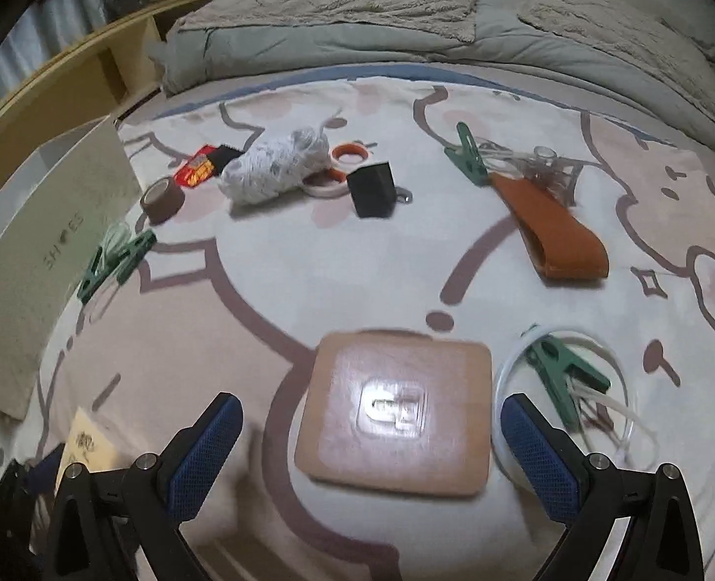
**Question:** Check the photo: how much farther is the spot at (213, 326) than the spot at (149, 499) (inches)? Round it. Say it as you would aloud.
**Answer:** four inches

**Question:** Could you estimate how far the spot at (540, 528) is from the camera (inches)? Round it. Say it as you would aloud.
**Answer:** three inches

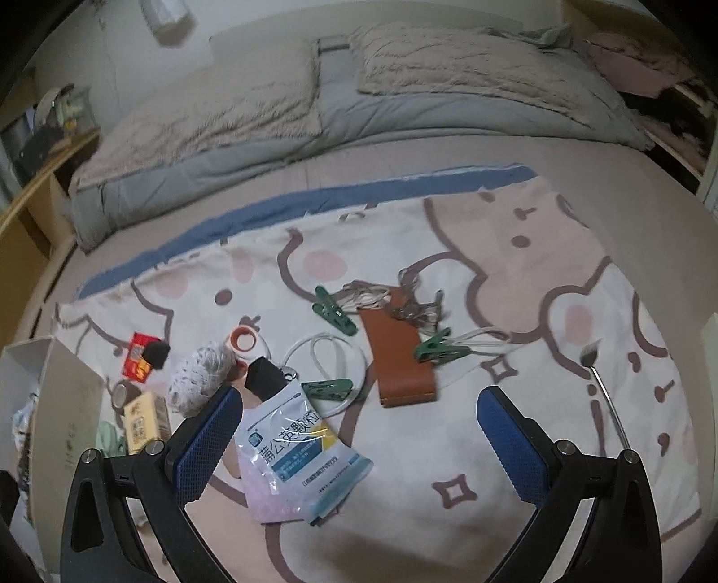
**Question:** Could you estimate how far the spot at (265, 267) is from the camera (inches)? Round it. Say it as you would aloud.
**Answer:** twelve inches

